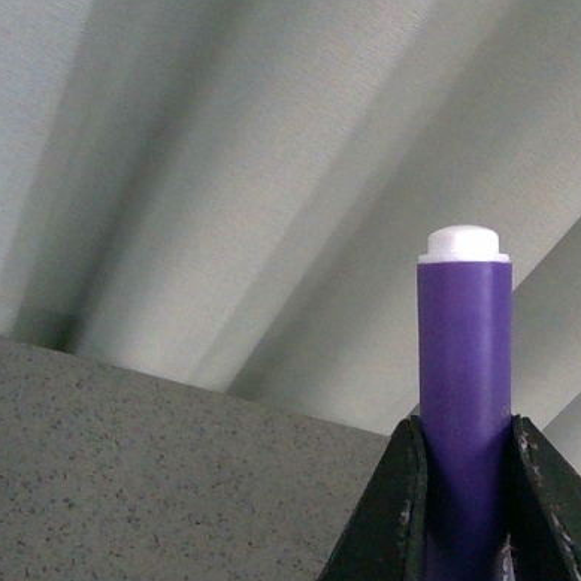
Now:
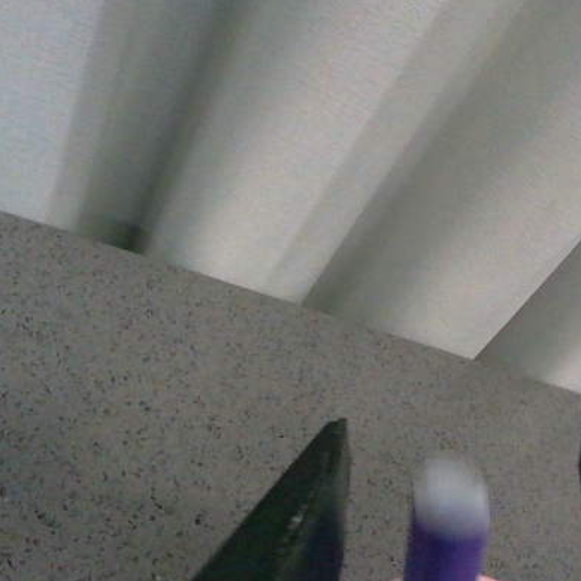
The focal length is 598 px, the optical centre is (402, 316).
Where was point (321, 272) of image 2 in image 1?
[245, 362]
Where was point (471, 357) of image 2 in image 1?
[387, 434]
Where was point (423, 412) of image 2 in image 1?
[336, 491]
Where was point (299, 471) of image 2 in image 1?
on the gripper
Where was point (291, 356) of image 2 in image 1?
[212, 444]
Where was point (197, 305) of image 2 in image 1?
[125, 401]
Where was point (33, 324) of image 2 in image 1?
out of view
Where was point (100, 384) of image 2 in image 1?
[27, 484]
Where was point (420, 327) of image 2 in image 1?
[338, 409]
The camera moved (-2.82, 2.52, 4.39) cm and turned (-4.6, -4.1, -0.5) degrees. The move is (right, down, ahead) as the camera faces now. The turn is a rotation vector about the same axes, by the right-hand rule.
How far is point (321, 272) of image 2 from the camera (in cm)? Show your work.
Match in image 1: (245, 362)
Lens distortion: small
Corrected for the turn = (245, 362) rotated by (4.6, 4.1, 0.5) degrees = (290, 312)
Disparity in y = 312 − 272 = 40 px
Pixels from centre = 312 − 316 = -4 px
Depth = (focal length × move down − pixels from centre × move ahead) ÷ disparity = (598 × 2.52 − (-4) × 4.39) ÷ 40 = (1506.96 − (-17.56)) ÷ 40 = 1524.52 ÷ 40 = 38.1 cm
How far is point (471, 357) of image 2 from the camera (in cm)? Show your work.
Match in image 1: (387, 434)
Lens distortion: small
Corrected for the turn = (387, 434) rotated by (4.6, 4.1, 0.5) degrees = (429, 385)
Disparity in x = 429 − 471 = -42 px
Pixels from centre = 429 − 402 = 27 px
Depth = (focal length × move right − pixels from centre × move ahead) ÷ disparity = (598 × (-2.82) − 27 × 4.39) ÷ (-42) = (-1686.36 − 118.53) ÷ (-42) = -1804.89 ÷ (-42) = 43.0 cm
